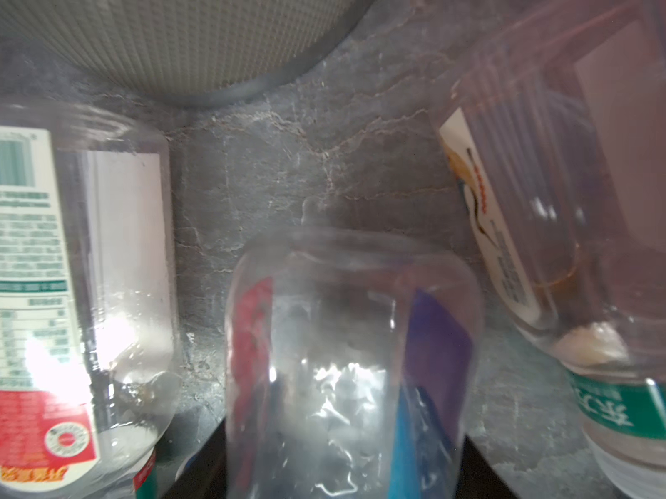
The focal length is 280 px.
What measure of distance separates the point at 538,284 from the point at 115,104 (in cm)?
21.4

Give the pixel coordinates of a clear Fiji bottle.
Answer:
[348,345]

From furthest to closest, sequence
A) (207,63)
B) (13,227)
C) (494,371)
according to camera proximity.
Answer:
(494,371) → (207,63) → (13,227)

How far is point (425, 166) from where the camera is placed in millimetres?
137

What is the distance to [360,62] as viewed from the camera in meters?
0.14

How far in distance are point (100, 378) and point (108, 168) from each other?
71mm

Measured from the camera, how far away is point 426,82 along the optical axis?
135 millimetres

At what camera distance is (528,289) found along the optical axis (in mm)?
98

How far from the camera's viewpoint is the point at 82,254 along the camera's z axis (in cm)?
9.3

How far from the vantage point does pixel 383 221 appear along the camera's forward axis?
14.1 cm

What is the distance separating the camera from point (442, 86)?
0.437 feet

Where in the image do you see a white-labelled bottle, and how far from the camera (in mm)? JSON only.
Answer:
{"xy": [23, 281], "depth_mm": 88}

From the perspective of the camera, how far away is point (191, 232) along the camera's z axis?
0.498ft

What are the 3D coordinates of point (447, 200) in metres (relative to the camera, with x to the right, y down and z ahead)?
(0.056, -0.023, 0.137)

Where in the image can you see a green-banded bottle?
(585, 216)

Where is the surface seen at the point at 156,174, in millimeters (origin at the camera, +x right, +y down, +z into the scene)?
(-83, -33, 131)

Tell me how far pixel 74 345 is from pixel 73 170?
0.179 feet

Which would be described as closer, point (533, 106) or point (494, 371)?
point (533, 106)

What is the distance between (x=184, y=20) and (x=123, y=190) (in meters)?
0.06

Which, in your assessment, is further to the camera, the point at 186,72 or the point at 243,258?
the point at 243,258
